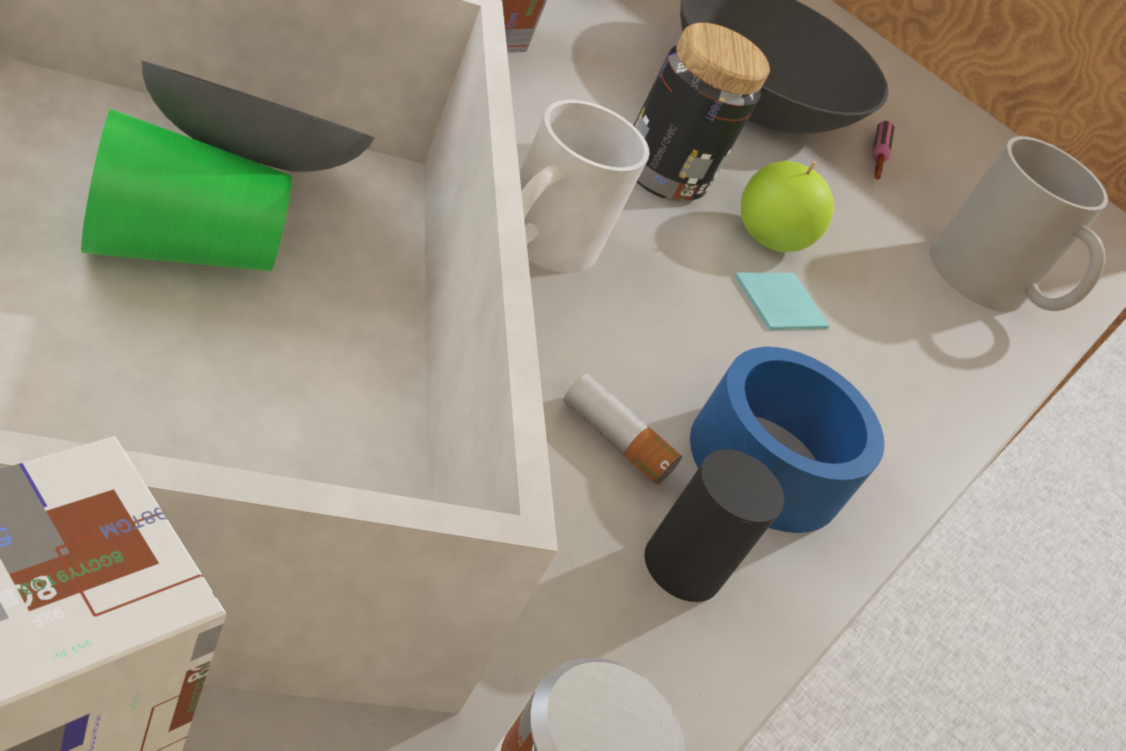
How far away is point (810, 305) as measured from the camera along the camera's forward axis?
837 millimetres

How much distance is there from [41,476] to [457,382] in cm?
31.3

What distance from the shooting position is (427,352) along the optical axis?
666 mm

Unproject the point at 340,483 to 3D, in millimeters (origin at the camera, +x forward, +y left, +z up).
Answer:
(584, 106, -51)

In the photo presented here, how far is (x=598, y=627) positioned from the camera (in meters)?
0.58

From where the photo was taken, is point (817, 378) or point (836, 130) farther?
point (836, 130)

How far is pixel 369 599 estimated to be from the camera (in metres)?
0.46

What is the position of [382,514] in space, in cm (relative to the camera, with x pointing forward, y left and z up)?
(43.0, 6.3, -4.9)

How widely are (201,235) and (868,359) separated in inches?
17.55

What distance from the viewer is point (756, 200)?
843 millimetres

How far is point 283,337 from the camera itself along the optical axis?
63.6cm

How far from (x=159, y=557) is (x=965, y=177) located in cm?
93.6

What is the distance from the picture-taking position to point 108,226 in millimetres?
589

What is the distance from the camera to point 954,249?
0.93 metres

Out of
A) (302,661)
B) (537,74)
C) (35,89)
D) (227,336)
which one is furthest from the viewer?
(537,74)

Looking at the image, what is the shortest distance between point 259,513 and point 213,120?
0.869 feet

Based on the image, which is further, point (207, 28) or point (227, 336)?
point (207, 28)
